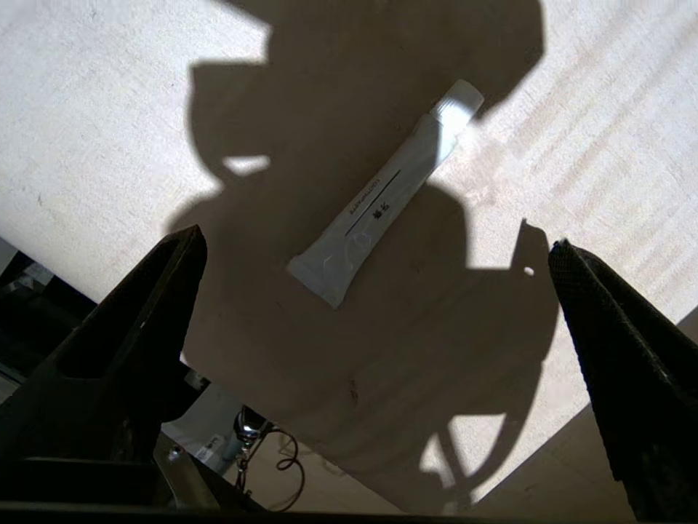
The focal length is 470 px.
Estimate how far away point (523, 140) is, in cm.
13.9
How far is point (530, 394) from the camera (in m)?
0.166
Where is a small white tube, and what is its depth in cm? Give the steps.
Pixel: (326, 264)
Edges: (310, 289), (465, 81)
Apparent span = √((465 - 310)² + (289 - 81)²) = 259 px
Physical span ≈ 7.3 cm
Depth = focal length · physical span / apparent span = 470 · 7.3 / 259 = 13.2 cm
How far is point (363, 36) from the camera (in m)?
0.128
